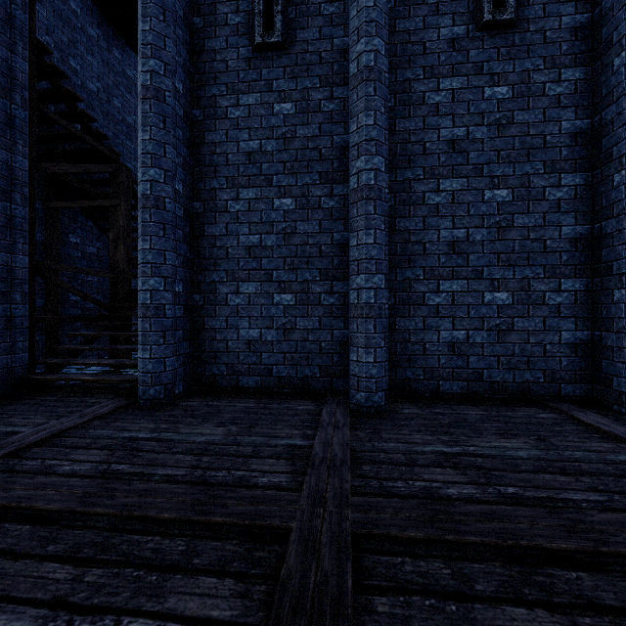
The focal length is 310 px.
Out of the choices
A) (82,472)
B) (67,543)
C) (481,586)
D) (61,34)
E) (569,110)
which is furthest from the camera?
(61,34)

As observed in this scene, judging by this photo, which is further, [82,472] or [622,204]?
[622,204]

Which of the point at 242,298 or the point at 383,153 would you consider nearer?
the point at 383,153

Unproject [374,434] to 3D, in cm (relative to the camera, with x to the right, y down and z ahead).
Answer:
(63, 126, 323)

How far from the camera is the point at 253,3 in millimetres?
4910

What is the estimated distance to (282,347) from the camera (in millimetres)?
4930

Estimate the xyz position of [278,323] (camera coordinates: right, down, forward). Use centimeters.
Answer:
(-55, 16, 494)

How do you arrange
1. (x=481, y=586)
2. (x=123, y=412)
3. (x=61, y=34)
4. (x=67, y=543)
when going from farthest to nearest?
(x=61, y=34), (x=123, y=412), (x=67, y=543), (x=481, y=586)

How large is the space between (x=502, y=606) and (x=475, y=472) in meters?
1.22

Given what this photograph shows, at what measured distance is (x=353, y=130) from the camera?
13.5 ft

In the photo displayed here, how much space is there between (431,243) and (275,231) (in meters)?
2.40

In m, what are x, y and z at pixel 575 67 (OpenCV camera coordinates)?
(3.74, -3.50, 4.46)

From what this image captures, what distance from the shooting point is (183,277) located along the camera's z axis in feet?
15.7

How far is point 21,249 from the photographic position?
4.79m

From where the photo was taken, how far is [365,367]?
3.96 meters

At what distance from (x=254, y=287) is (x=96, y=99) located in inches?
334

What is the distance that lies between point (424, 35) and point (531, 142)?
2.25m

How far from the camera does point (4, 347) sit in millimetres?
4586

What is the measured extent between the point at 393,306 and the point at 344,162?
2.34 metres

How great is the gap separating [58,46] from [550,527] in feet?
40.2

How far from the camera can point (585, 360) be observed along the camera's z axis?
175 inches

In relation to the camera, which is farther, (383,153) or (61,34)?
(61,34)

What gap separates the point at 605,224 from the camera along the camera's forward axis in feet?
13.9
